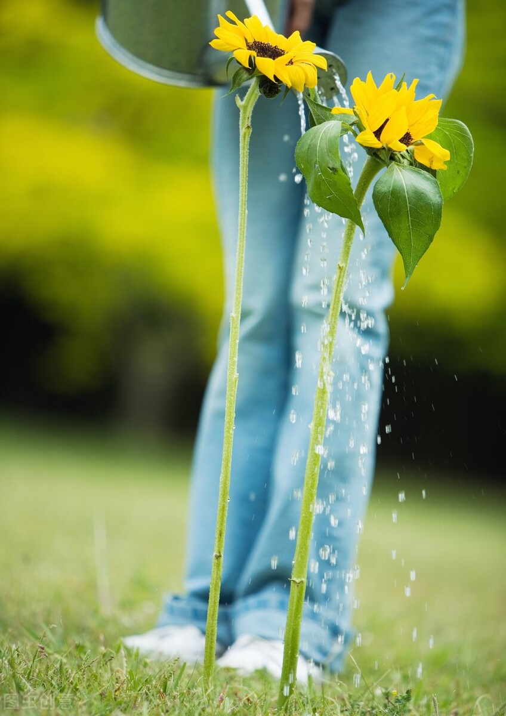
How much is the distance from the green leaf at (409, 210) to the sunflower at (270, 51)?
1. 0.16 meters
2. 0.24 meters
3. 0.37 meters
2
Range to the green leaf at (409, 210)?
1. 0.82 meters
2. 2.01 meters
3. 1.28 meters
3
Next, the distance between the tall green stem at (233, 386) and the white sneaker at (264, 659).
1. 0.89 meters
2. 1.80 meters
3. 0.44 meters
3
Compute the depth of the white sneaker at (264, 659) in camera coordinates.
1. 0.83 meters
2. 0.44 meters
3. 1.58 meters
3
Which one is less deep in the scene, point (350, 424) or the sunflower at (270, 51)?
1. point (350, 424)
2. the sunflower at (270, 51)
2
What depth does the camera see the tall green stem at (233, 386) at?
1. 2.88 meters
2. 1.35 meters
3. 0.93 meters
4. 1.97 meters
2
